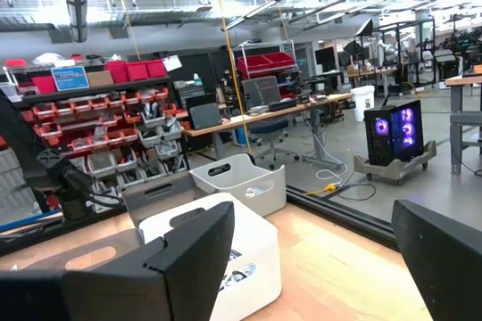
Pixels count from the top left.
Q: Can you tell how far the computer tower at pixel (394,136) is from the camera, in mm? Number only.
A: 2494
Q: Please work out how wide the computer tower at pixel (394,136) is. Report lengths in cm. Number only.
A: 52.3
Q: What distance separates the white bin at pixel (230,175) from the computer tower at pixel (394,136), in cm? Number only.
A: 212.0
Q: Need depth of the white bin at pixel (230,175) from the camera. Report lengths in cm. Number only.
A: 69.1
